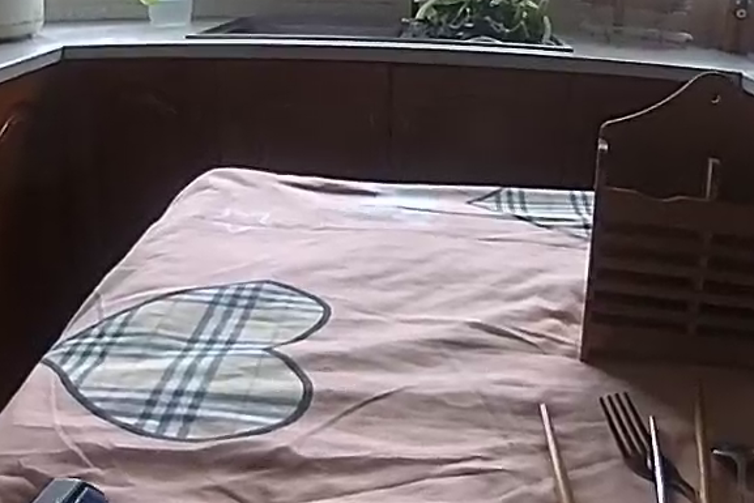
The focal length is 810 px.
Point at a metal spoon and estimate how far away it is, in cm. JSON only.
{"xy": [745, 460], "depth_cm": 40.9}
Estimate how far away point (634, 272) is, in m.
0.496
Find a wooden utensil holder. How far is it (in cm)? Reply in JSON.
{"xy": [710, 207], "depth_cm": 47.0}
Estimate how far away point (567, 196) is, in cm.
83.3
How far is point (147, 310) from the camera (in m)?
0.534
